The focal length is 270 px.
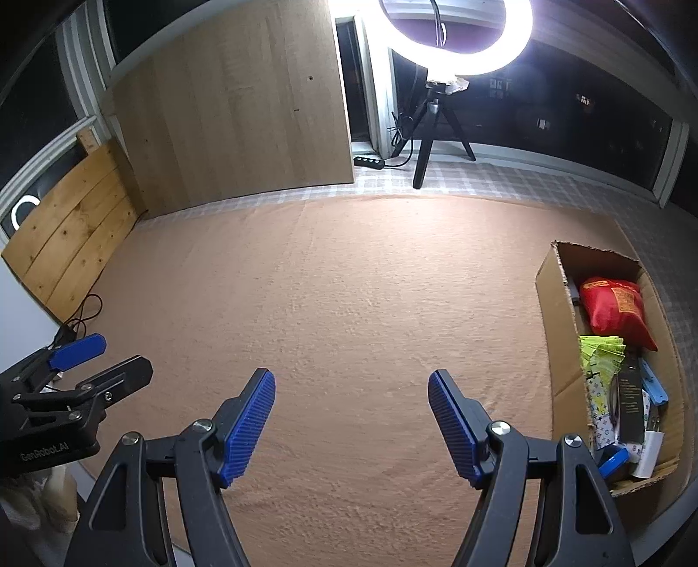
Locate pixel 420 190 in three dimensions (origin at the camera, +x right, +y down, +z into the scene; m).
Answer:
(0.119, -0.191, 0.422)

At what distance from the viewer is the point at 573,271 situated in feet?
0.798

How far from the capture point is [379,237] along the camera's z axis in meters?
0.357

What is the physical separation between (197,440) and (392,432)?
7.24 inches

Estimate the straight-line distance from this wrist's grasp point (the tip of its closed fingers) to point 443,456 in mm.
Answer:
137

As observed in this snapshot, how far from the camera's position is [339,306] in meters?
0.299

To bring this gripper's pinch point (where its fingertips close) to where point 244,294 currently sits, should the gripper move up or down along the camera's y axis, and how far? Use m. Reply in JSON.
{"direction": "up", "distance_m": 0.045}

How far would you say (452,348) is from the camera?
24.9 cm

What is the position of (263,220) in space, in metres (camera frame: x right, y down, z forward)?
(-0.152, -0.140, 0.430)

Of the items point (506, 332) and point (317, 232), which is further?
point (317, 232)

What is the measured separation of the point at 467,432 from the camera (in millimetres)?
71

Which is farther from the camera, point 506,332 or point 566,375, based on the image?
point 506,332

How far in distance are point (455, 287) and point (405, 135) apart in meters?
0.345

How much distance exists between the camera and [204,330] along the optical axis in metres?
0.306

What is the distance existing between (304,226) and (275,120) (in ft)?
0.714

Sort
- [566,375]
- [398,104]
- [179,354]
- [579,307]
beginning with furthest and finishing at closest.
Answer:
1. [398,104]
2. [179,354]
3. [579,307]
4. [566,375]

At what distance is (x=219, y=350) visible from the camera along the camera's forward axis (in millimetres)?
286

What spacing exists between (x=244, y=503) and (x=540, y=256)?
0.455 meters

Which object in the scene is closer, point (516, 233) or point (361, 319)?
point (361, 319)

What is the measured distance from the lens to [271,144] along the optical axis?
42.1 centimetres

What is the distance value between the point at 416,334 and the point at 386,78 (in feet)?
1.525

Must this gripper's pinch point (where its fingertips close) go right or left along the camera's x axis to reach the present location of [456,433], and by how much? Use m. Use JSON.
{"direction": "right", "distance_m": 0.034}

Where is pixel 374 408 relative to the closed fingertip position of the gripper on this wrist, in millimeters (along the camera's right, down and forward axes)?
(20, 59, 98)

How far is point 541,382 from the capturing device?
8.22 inches

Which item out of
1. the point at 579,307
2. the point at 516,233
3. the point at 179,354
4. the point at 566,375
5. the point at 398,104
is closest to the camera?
the point at 566,375

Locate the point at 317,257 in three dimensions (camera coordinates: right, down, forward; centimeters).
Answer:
(-4.5, -5.8, 35.1)

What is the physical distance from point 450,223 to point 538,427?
0.291 meters
